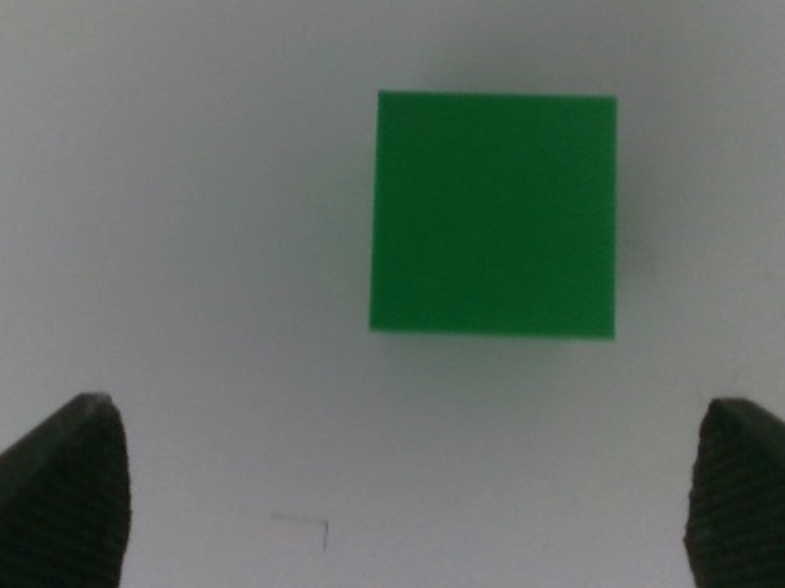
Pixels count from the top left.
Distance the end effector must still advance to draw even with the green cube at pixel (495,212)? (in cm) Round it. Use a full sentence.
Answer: Along where the gripper points, the separation between its tips and the green cube at pixel (495,212) is 8 centimeters.
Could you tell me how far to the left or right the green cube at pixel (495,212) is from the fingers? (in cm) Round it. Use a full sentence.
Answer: The lateral offset of the green cube at pixel (495,212) from the gripper fingertips is 2 centimeters right.
